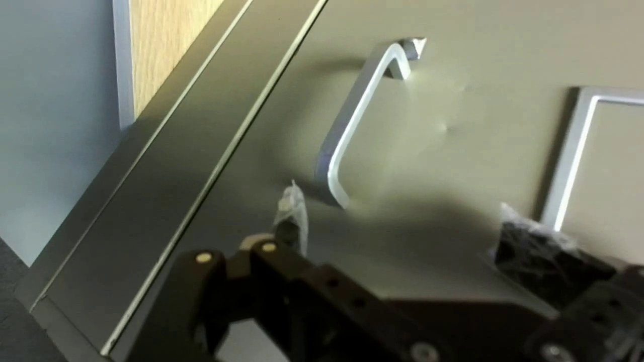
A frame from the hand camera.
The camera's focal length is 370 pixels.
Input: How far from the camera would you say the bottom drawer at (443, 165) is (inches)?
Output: around 7in
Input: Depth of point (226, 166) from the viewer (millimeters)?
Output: around 236mm
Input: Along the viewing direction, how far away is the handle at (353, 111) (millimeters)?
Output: around 180mm
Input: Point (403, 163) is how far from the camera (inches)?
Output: around 7in
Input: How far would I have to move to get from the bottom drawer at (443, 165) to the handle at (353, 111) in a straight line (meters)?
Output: around 0.05m
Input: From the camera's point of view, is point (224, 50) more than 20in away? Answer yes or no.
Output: no
